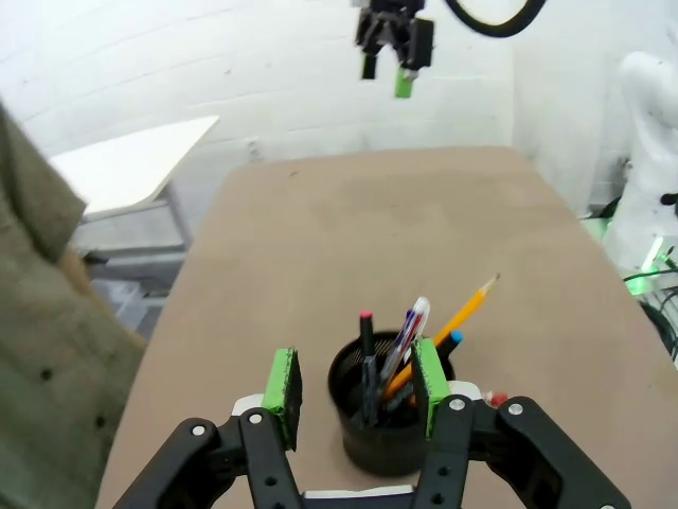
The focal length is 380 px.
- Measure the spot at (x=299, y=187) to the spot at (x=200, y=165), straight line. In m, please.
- 1.247 meters
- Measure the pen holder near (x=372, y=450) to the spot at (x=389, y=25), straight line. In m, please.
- 0.444 meters
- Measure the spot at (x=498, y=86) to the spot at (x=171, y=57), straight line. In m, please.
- 1.391 meters
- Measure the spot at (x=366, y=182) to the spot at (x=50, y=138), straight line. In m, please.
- 1.928 meters
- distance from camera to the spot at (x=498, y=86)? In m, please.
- 1.401 meters
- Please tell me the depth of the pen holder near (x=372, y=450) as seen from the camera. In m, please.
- 0.239 meters
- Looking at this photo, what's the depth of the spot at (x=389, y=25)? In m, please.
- 0.402 meters
